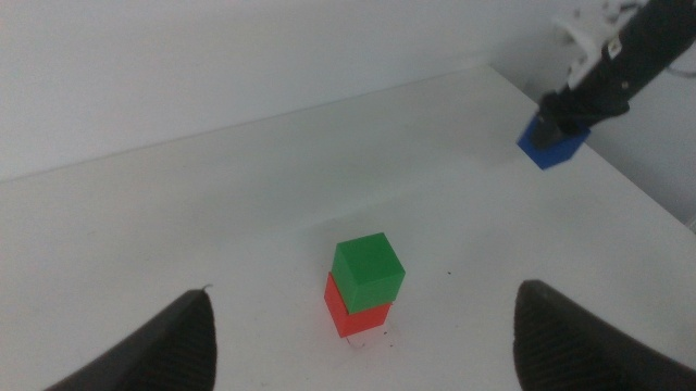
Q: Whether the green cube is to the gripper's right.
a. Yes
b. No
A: a
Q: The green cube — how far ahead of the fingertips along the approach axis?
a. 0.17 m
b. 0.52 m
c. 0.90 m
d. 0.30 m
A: d
